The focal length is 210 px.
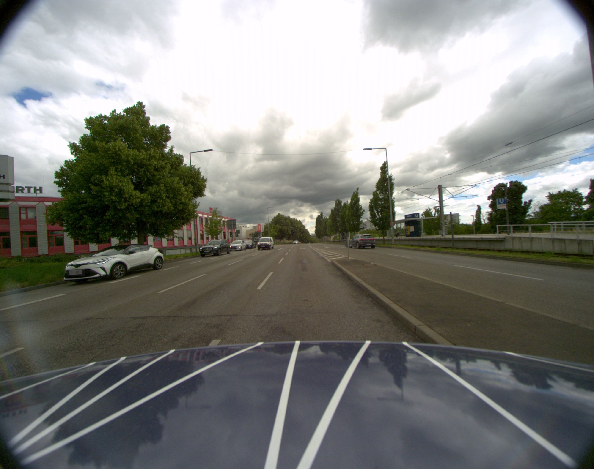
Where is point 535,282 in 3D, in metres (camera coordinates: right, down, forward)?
(7.37, 1.41, 6.47)

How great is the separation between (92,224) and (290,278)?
43.7ft

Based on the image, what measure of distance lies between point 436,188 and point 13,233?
50281 mm

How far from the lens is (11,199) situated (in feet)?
50.9

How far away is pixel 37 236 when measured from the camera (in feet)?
82.0

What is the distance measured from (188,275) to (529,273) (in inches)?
546

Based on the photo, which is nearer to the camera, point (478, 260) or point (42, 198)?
point (478, 260)

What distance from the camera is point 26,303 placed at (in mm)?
6393

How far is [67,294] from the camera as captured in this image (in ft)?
24.0

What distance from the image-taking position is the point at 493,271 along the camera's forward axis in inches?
332

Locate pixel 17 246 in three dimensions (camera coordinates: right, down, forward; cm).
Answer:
(-3254, 119, 2417)

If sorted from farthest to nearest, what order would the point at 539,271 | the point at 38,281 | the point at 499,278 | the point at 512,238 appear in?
the point at 512,238, the point at 38,281, the point at 539,271, the point at 499,278

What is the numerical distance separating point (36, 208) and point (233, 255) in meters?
26.0

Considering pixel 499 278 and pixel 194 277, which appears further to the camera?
pixel 194 277

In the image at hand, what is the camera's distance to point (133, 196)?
1195 cm

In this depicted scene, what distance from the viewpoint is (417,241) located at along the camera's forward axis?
28119 mm

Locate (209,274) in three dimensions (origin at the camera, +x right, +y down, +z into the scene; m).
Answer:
(-4.14, 1.78, 9.77)

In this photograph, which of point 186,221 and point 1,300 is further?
point 186,221

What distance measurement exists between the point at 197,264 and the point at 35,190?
2892 centimetres

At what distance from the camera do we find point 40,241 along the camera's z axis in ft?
82.1

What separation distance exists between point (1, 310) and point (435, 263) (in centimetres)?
1607

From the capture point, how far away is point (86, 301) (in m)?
6.12

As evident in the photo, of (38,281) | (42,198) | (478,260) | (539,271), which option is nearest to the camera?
(539,271)
